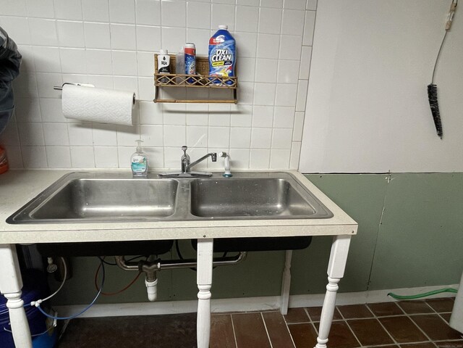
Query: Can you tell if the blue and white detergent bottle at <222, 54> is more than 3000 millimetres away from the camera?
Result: No
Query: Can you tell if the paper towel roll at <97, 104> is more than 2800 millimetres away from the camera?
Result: No
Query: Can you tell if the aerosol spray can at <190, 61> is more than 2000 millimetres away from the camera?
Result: No
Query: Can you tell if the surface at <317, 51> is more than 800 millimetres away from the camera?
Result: Yes
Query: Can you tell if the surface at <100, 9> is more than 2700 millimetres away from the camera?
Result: No
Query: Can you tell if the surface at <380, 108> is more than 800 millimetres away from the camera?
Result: Yes
